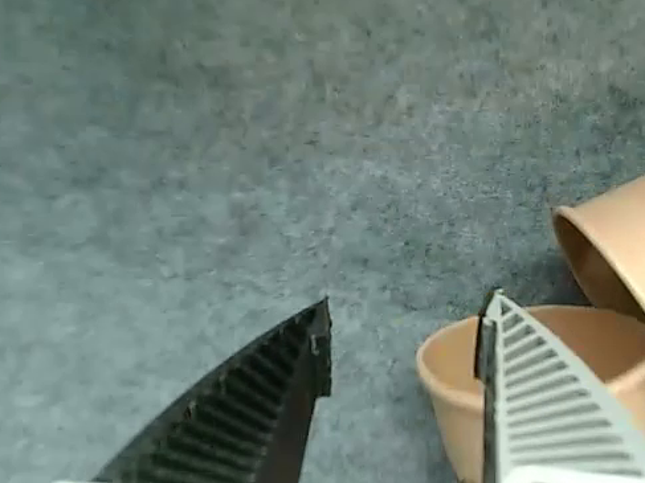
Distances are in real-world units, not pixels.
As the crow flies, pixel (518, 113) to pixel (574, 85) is 0.8in.
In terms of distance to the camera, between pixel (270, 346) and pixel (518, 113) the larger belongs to pixel (518, 113).
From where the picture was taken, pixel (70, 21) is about 10.9in away.
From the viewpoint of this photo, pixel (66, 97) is 10.8in away.
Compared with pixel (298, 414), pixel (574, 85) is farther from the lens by 3.7in.
